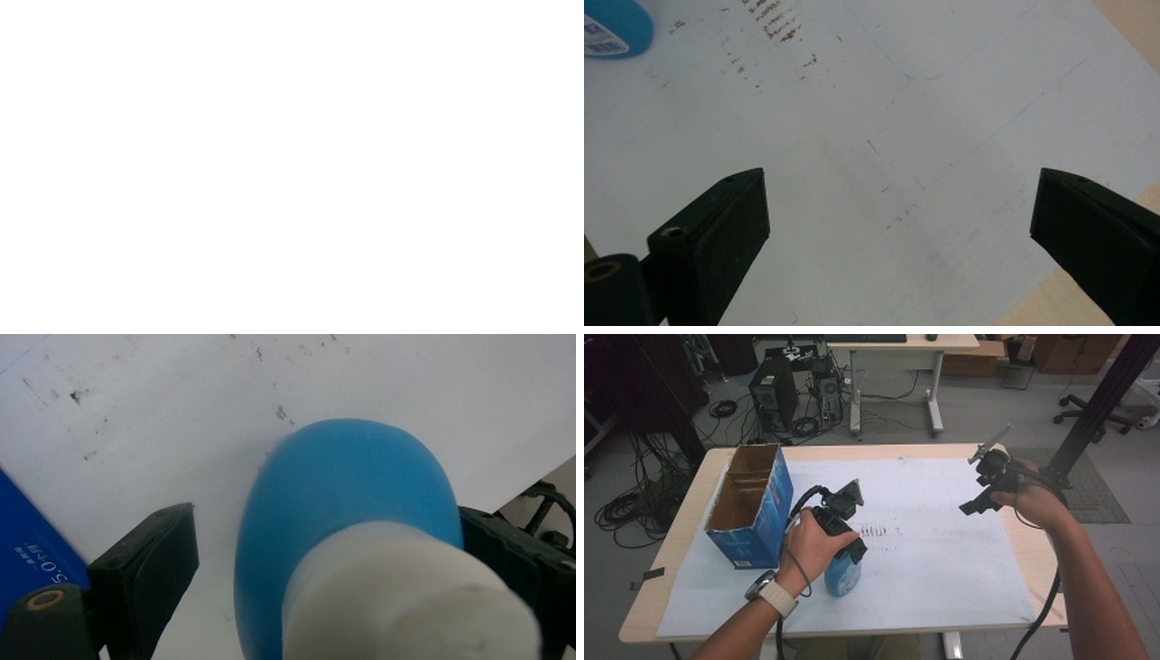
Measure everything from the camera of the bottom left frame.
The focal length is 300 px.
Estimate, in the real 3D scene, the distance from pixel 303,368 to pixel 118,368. 12.9 cm
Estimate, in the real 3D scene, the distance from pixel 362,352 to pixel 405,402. 4.9 cm
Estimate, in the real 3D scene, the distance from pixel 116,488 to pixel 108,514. 2.1 cm
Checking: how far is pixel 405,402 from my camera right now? 21.9 cm
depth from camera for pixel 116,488 21.6 cm
